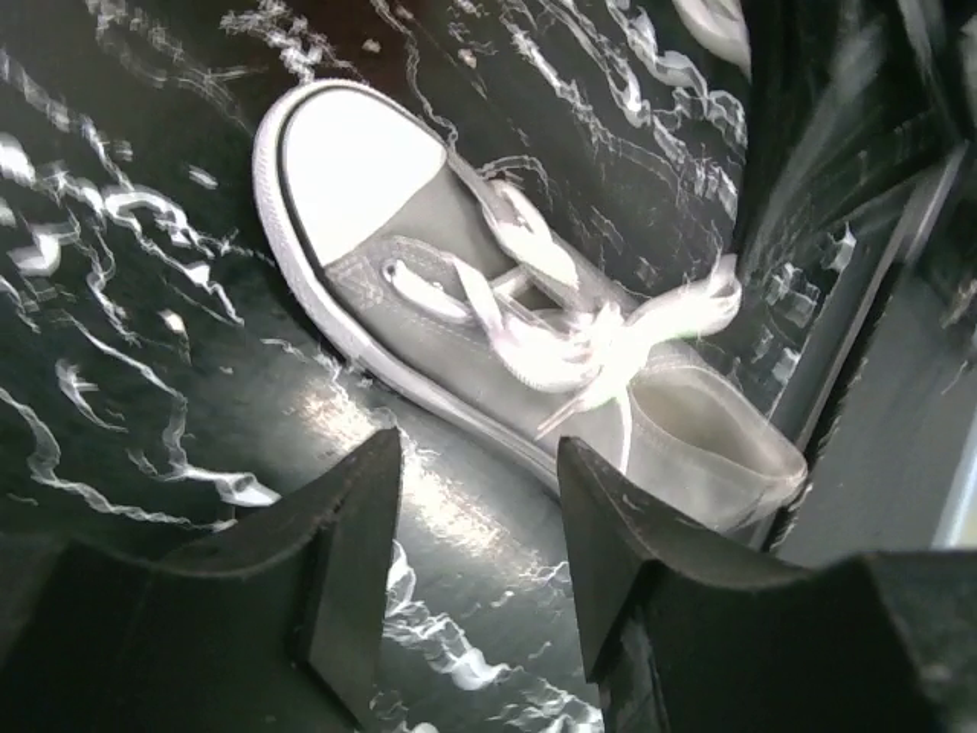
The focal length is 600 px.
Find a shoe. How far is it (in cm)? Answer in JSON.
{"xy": [422, 263], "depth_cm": 21.6}
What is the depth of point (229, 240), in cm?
23.6
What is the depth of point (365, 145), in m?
0.218
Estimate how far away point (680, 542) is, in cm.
8.6
